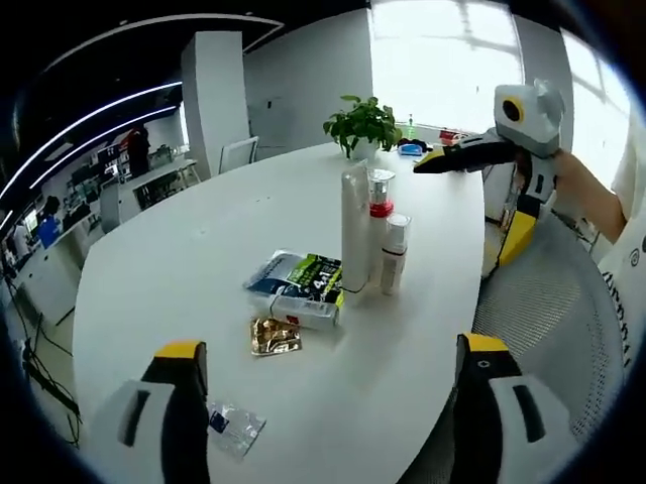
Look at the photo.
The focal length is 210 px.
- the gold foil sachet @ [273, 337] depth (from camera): 24.4 centimetres
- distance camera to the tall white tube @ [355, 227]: 20.8 centimetres
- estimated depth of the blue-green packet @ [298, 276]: 33.4 centimetres
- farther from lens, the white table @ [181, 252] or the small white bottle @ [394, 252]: The white table
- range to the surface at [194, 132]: 215.3 centimetres
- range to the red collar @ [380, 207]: 24.3 centimetres
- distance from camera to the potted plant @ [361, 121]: 84.8 centimetres
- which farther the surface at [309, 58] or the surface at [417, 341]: The surface at [309, 58]
